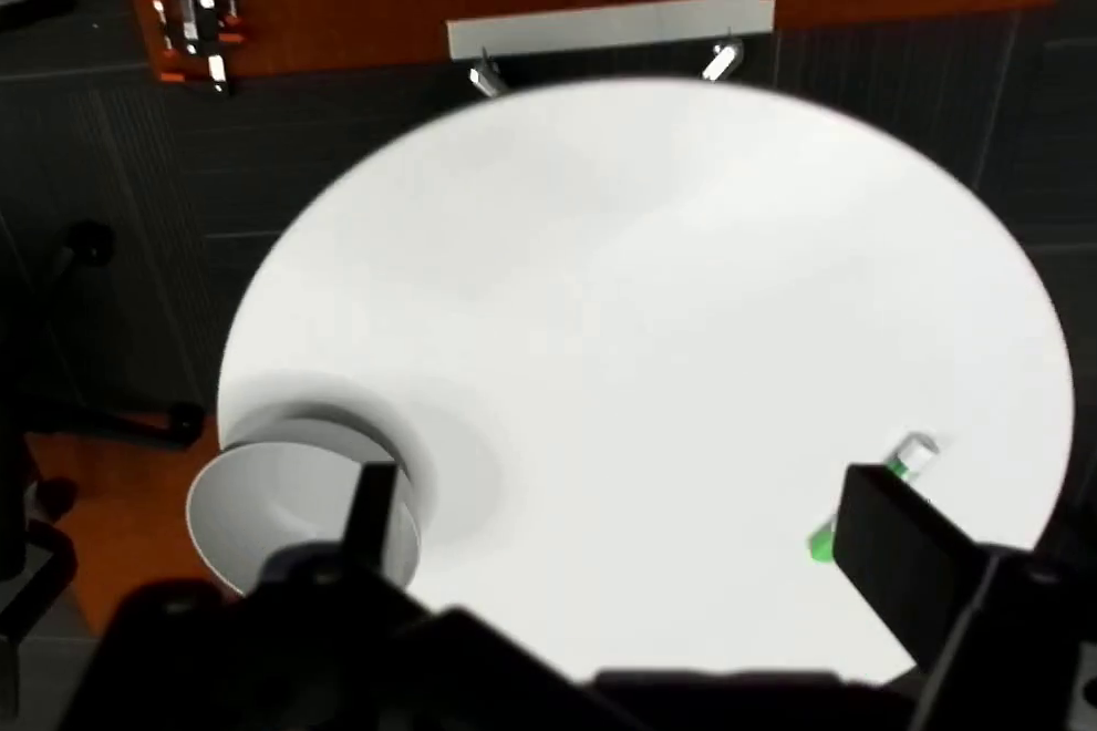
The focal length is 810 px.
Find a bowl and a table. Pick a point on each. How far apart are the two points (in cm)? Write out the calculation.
Bowl: pixel (327, 435), depth ≈ 55.7 cm
Table: pixel (637, 278), depth ≈ 50.7 cm
Offset in the image plane ≈ 22.5 cm
Depth offset = 55.7 − 50.7 = 5.0 cm
Distance = √(offset in the image plane² + depth offset²) = √(22.5² + 5.0²) = 23.0 cm
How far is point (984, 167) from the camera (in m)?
1.197
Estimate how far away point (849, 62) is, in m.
1.145
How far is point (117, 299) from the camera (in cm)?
150.0
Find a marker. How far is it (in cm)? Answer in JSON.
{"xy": [916, 452], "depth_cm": 54.4}
